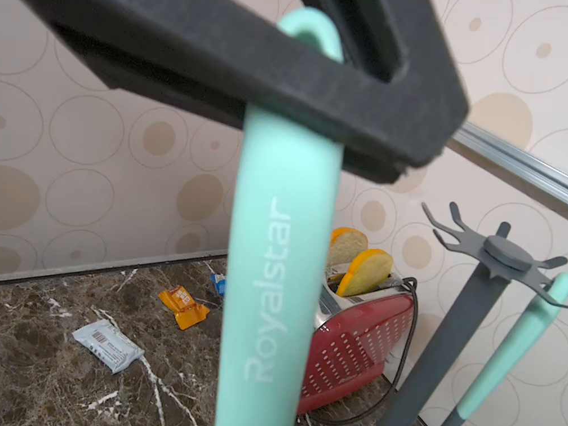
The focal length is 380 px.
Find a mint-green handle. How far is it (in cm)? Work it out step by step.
Location: (291, 161)
Edges: (223, 314), (313, 327)
Size in pixels = √((313 − 223)² + (327 − 314)²) = 91 px
Actual size ≈ 1.8 cm
Distance = focal length × actual size ÷ size in pixels = 380 × 1.8 ÷ 91 = 7.5 cm
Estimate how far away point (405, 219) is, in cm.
70.5
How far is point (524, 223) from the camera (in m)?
0.562
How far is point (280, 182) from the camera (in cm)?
7.0
